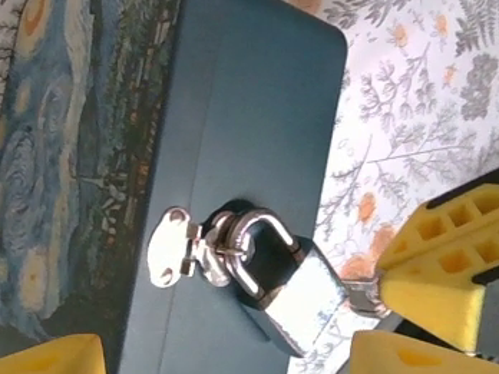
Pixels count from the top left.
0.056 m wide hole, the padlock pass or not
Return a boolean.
true
